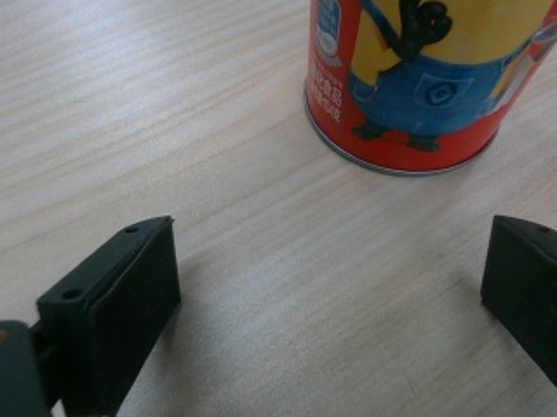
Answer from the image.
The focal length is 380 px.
Query: Camera-wise, the point at (211, 176) or the point at (369, 103), which is closer? Answer in JSON.
Result: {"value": "point at (369, 103)"}
Query: How far back from the lens is the point at (261, 271)? In metres, please. Roughly is fine. Answer in JSON.
Result: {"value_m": 0.11}
Query: please estimate depth for the point at (270, 299)
In metres, please. Roughly is fine. Answer in JSON.
Result: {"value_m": 0.10}
Query: Could you tell me how far apart the point at (282, 249) and the point at (211, 176) really are? In metres, please. Roughly is fine. Answer in JSON.
Result: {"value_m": 0.03}
